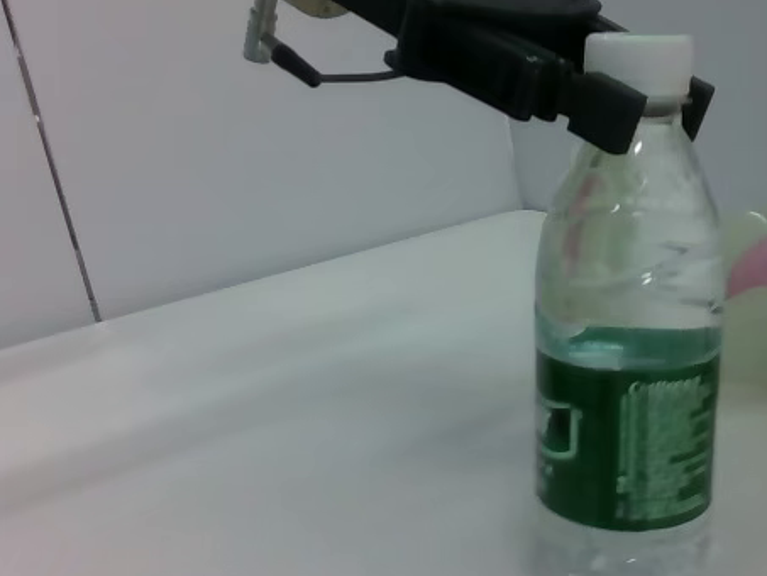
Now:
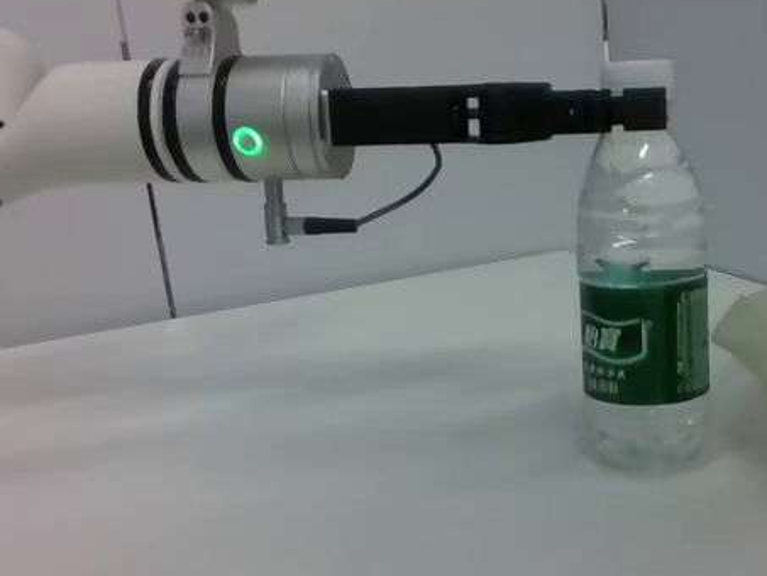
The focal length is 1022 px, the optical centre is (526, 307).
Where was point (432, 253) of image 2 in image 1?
[344, 234]
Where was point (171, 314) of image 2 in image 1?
[94, 315]
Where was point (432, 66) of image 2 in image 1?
[325, 54]
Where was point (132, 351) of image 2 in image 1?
[63, 354]
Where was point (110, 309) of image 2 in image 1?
[32, 317]
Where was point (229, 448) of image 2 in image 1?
[177, 426]
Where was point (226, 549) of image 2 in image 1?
[192, 510]
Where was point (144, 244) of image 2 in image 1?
[60, 251]
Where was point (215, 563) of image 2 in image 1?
[184, 522]
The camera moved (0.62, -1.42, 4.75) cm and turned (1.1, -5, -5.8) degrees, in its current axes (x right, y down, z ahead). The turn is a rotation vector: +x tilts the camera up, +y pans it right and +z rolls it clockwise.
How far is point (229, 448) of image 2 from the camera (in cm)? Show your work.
In image 1: (177, 426)
Lens distortion: small
Without the rotation = (177, 426) rotated by (-1.1, 5, 5.8) degrees = (262, 412)
Parallax in y = 412 - 448 = -36 px
Pixels from centre = 412 - 307 = 105 px
Depth = (focal length * move down - pixels from centre * move ahead) / parallax = (1022 * (-1.42) - 105 * 4.75) / (-36) = (-1451.24 - 498.75) / (-36) = -1949.99 / (-36) = 54.2 cm
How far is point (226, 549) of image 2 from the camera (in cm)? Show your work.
In image 1: (192, 510)
Lens distortion: small
Without the rotation = (192, 510) rotated by (-1.1, 5, 5.8) degrees = (268, 495)
Parallax in y = 495 - 549 = -54 px
Pixels from centre = 495 - 307 = 188 px
Depth = (focal length * move down - pixels from centre * move ahead) / parallax = (1022 * (-1.42) - 188 * 4.75) / (-54) = (-1451.24 - 893) / (-54) = -2344.24 / (-54) = 43.4 cm
